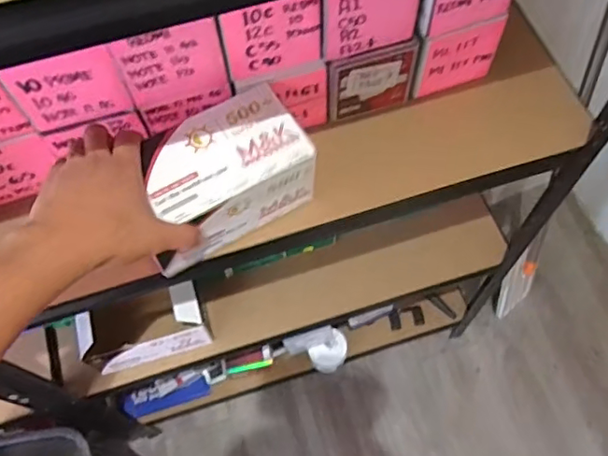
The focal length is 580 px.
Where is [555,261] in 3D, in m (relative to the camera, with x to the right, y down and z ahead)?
(0.638, 0.084, 1.465)

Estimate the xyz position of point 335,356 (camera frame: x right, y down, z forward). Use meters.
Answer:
(0.064, 0.257, 1.159)

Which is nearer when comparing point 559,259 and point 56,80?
point 56,80

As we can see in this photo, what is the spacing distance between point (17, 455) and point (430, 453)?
34.59 inches

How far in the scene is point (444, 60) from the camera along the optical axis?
62.5 cm

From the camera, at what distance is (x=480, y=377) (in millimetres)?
1332

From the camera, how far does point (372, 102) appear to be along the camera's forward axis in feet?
2.11

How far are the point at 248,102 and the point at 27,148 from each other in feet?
0.73

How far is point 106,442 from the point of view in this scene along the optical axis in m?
1.21

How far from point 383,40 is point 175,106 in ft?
0.71

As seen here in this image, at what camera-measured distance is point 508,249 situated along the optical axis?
94.1cm

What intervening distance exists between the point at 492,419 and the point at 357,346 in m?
0.37

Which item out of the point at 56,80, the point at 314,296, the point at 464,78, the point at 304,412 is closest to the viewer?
the point at 56,80

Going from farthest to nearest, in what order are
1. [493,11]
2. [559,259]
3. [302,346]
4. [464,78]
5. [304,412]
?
[559,259]
[304,412]
[302,346]
[464,78]
[493,11]

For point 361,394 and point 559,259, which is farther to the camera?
point 559,259

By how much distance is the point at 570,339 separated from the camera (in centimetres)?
133.9

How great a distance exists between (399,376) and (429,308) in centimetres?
20.5

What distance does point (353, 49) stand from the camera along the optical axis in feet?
1.88

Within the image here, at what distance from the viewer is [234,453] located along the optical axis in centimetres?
128.0

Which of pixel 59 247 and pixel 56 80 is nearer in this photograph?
pixel 59 247

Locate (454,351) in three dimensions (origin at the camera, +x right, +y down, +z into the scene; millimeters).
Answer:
(352, 290, 1352)

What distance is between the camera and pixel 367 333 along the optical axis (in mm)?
1226

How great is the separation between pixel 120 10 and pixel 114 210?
7.09 inches
